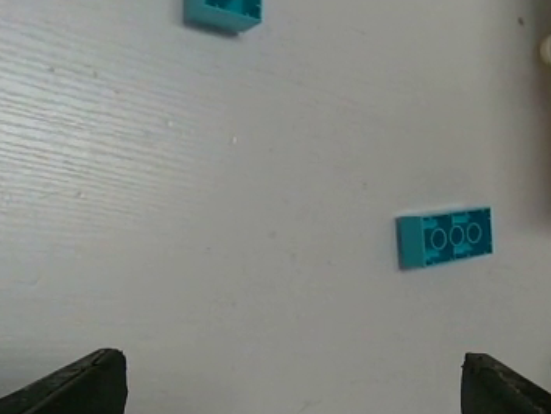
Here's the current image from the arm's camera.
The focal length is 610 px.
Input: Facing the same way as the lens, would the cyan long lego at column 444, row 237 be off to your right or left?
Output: right
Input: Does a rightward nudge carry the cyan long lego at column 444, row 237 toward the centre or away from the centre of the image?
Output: away from the centre
